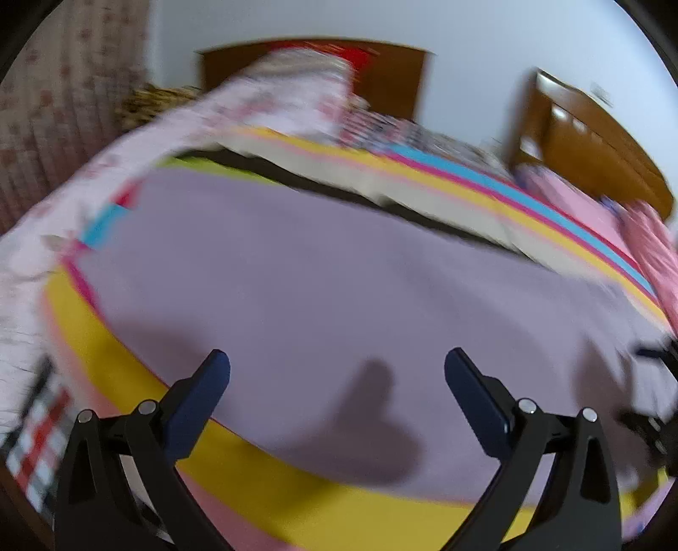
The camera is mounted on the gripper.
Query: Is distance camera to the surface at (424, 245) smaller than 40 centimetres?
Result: yes
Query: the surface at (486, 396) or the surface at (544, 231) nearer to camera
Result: the surface at (486, 396)
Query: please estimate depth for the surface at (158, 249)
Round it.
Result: 19 centimetres
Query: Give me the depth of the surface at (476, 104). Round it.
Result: 109 centimetres
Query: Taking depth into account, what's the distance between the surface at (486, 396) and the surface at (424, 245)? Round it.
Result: 18 centimetres
